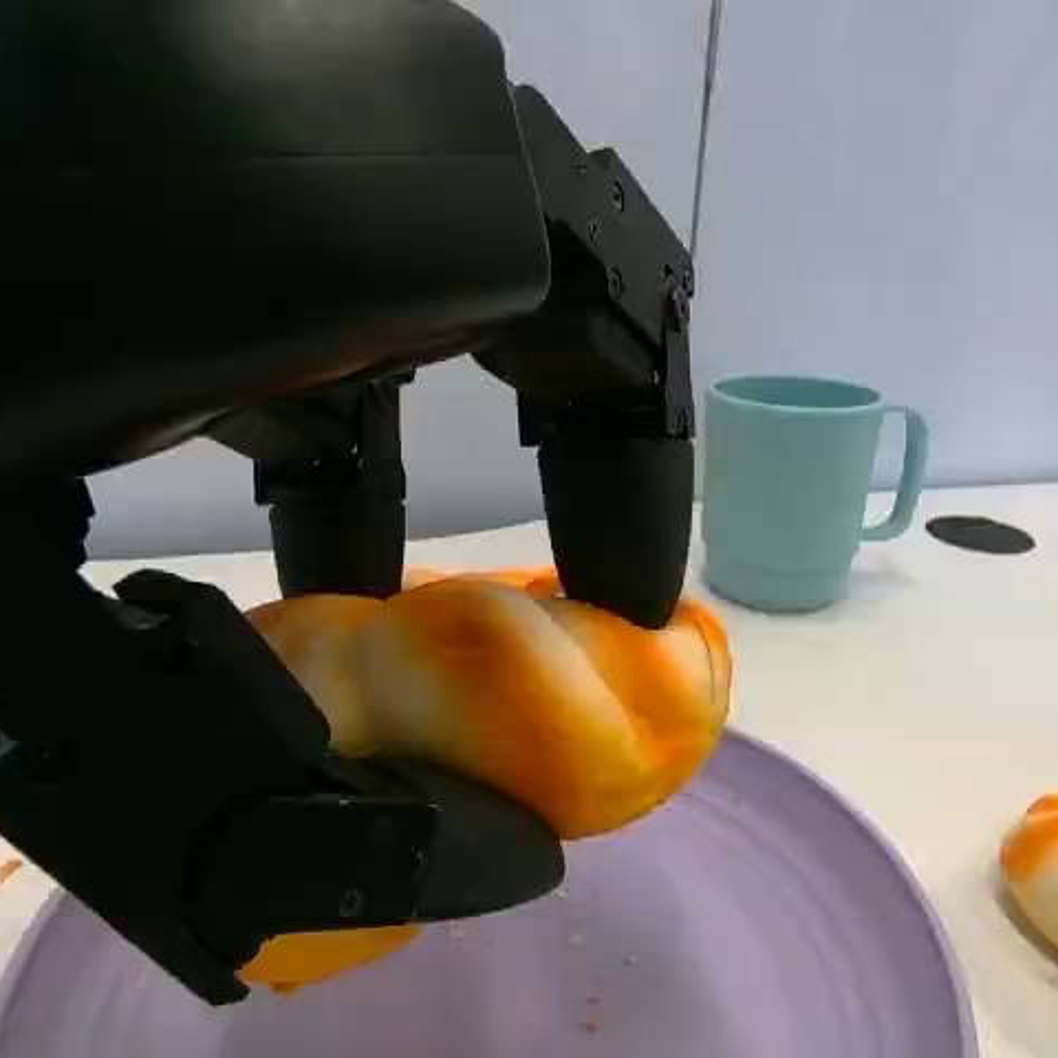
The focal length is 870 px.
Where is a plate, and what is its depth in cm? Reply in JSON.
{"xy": [750, 924], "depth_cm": 22.0}
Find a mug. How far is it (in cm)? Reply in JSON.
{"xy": [794, 441], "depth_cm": 36.1}
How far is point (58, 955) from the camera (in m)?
0.186
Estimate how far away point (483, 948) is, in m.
0.210
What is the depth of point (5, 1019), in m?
0.167
